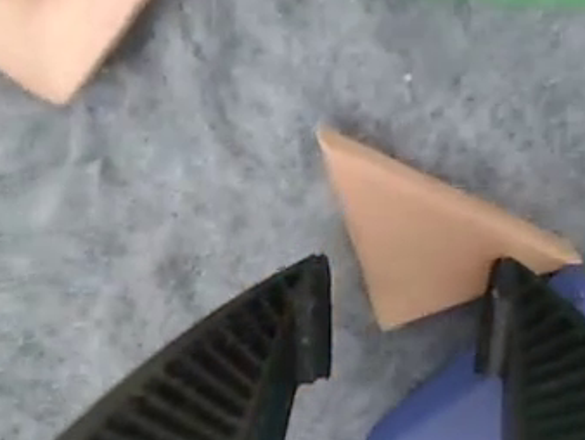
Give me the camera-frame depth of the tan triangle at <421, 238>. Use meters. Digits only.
0.120
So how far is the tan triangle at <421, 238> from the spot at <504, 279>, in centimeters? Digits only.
1.4
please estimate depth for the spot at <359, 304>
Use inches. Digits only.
5.3
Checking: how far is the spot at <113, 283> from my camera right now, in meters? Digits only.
0.134
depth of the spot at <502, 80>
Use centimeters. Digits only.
11.7
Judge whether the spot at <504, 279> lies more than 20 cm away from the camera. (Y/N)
N
